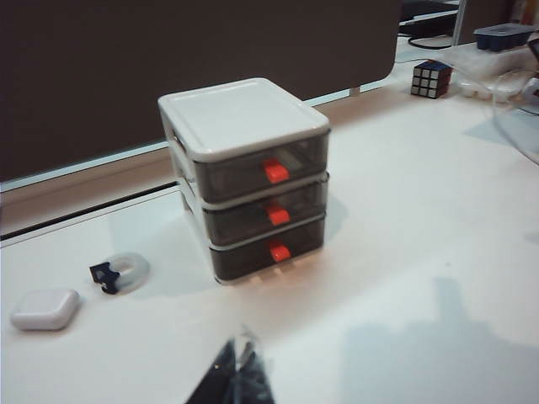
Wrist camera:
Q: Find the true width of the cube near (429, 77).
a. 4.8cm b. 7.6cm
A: b. 7.6cm
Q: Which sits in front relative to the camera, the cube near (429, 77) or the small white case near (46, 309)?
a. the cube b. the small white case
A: b. the small white case
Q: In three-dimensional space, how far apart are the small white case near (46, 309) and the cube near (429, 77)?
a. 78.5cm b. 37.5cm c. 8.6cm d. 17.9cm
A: a. 78.5cm
